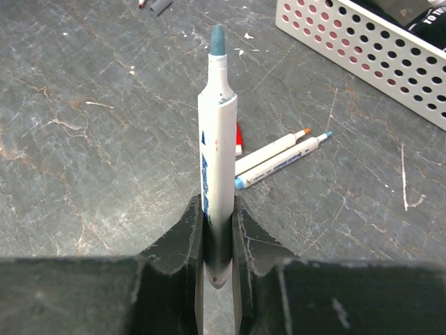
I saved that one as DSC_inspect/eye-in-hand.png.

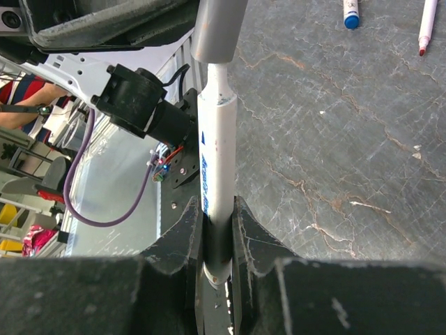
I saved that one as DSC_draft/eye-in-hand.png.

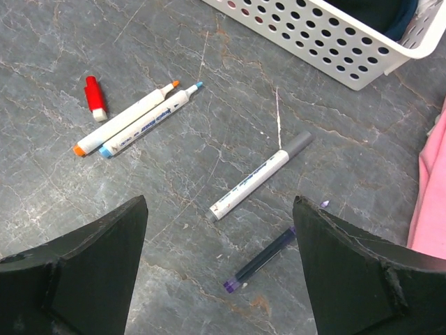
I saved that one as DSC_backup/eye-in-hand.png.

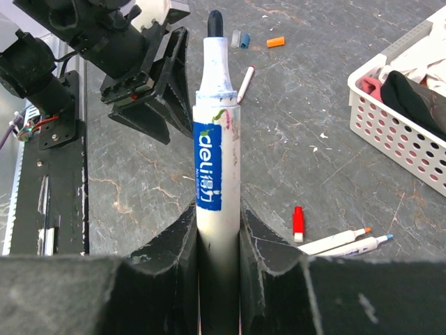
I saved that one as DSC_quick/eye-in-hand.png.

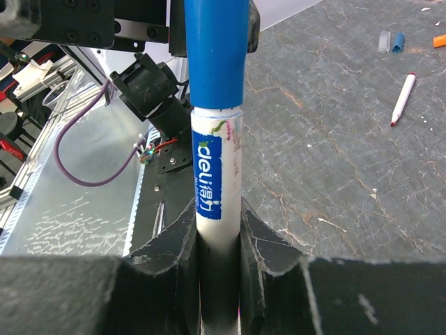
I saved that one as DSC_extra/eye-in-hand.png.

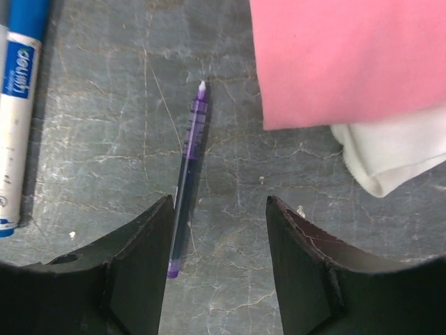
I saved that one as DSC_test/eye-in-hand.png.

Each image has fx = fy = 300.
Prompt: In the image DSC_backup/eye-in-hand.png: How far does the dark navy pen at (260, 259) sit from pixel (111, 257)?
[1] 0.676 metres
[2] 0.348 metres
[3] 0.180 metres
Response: 3

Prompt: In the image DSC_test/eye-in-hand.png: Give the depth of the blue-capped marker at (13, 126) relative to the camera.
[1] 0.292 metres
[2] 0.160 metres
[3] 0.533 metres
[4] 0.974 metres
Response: 2

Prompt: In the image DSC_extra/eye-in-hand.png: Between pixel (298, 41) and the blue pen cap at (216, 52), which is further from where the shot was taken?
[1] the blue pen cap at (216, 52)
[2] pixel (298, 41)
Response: 2

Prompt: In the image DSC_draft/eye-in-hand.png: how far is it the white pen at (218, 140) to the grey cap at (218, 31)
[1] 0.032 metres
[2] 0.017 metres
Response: 1

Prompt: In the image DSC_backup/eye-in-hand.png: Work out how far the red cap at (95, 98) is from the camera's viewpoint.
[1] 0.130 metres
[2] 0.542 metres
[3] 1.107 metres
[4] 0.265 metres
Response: 4

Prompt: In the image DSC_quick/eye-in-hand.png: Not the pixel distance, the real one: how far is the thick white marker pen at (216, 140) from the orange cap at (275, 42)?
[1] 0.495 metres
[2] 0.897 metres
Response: 1

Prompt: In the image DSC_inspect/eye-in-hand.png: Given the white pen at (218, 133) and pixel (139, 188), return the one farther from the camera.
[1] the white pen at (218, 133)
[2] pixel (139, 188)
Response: 2

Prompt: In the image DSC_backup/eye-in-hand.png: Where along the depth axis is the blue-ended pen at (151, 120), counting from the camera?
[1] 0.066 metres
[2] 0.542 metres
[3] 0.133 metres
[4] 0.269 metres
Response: 4

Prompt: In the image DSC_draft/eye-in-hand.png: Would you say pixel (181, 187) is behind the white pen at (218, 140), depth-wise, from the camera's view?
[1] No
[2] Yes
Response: 2

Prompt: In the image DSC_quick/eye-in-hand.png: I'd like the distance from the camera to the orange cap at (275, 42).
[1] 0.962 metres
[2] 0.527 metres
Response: 2

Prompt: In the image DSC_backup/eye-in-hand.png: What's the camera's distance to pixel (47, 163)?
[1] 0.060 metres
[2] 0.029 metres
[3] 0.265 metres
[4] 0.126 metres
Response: 3

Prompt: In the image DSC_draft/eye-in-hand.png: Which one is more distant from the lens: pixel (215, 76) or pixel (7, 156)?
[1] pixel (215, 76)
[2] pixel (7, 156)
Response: 2

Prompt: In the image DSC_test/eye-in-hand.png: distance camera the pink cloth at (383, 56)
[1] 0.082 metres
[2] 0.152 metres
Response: 2

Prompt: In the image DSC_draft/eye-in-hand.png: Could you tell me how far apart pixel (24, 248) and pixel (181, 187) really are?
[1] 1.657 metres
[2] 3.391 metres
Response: 2

